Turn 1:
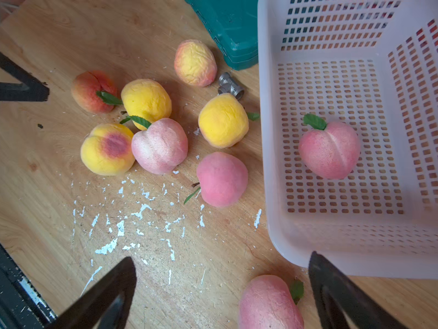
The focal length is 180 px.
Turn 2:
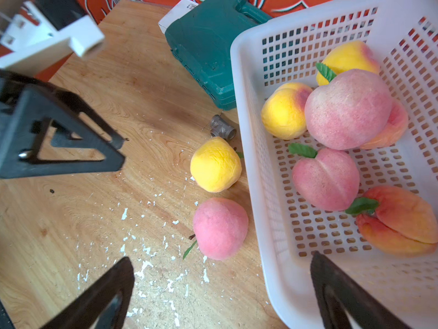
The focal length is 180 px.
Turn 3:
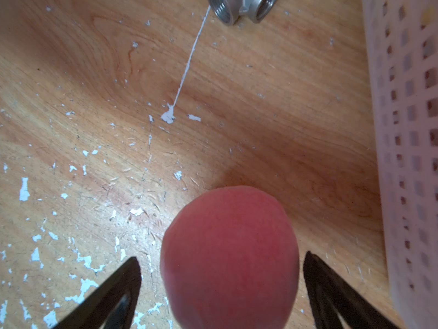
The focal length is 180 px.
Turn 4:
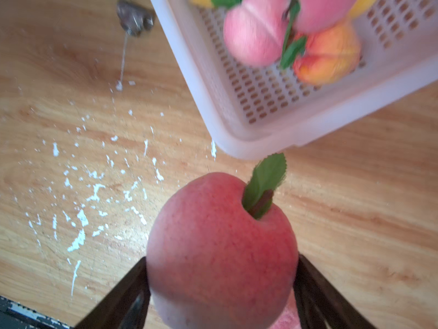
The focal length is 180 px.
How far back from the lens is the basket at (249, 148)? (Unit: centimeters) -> 15.5 cm
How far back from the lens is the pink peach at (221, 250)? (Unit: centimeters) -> 7.5 cm
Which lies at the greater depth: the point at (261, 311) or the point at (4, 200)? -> the point at (4, 200)
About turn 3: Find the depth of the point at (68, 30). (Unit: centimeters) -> 15.5 cm
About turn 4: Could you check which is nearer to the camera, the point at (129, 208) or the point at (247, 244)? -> the point at (247, 244)
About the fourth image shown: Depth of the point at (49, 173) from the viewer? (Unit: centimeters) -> 30.1 cm
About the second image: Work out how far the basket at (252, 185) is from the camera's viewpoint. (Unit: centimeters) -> 19.9 cm
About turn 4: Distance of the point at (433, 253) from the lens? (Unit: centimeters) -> 21.9 cm
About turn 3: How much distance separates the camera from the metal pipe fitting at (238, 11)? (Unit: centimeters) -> 12.5 cm
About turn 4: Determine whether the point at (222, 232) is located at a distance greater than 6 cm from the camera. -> yes
